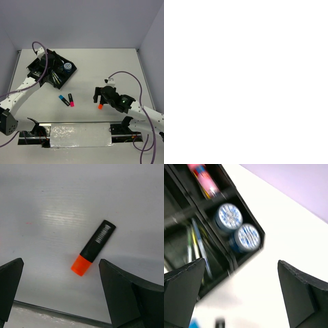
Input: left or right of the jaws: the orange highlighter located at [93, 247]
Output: right
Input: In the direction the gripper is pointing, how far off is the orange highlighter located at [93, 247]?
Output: 2.4 inches
